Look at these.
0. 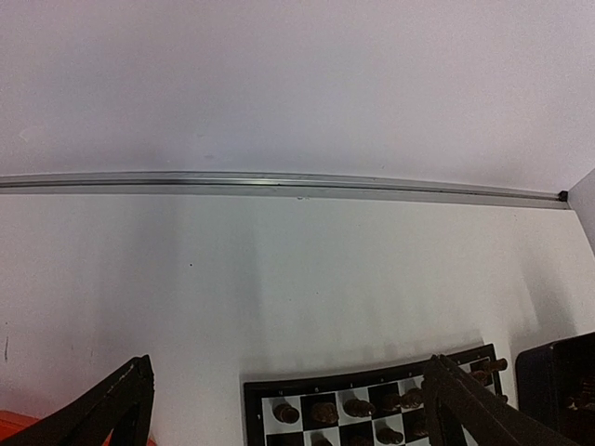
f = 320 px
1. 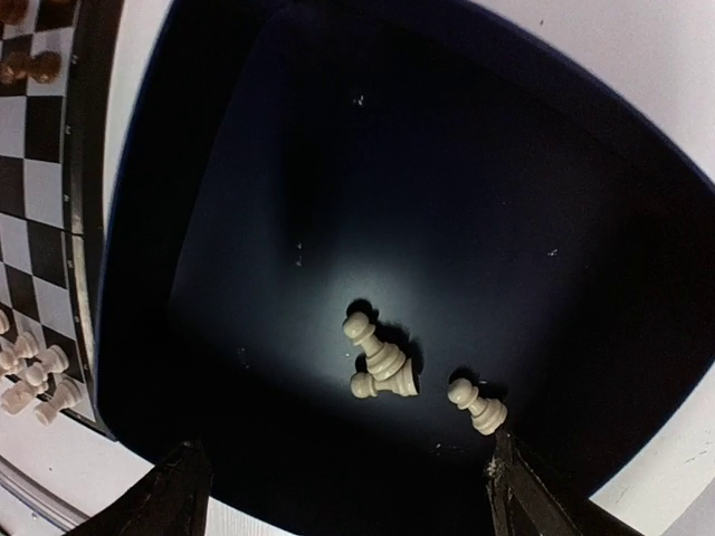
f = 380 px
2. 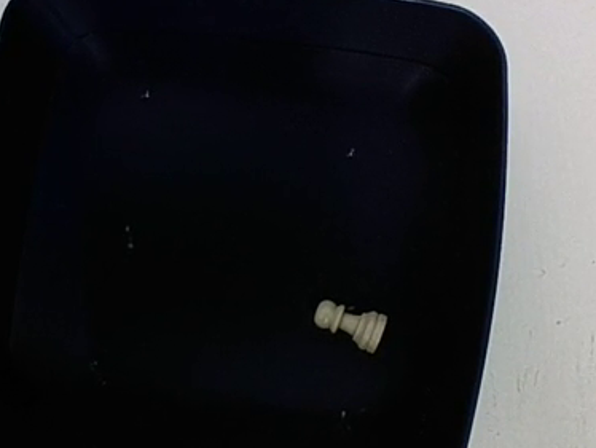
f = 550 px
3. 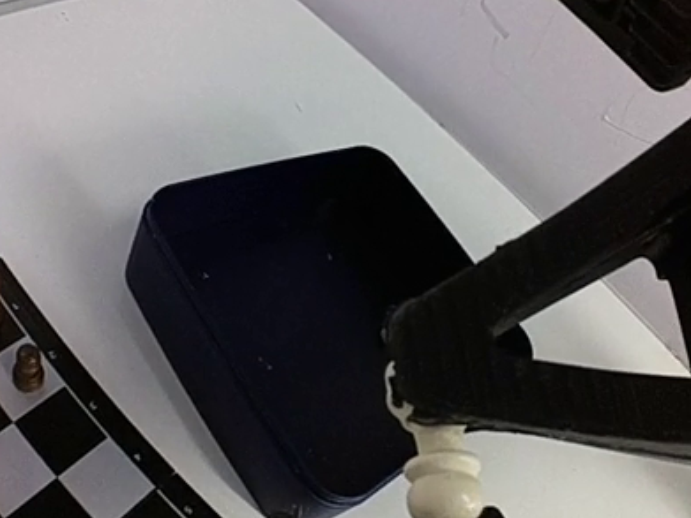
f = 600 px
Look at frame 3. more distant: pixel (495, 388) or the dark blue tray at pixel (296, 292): the dark blue tray at pixel (296, 292)
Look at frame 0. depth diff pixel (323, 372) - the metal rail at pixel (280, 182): -5 in
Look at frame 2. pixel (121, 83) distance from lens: 9 in
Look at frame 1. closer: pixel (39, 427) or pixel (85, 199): pixel (85, 199)
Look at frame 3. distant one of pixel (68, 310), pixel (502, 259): pixel (68, 310)
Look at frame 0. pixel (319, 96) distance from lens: 12 in
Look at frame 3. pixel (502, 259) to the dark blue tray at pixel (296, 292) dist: 11 in
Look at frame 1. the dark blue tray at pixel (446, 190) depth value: 5 in
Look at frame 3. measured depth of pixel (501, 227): 21 in
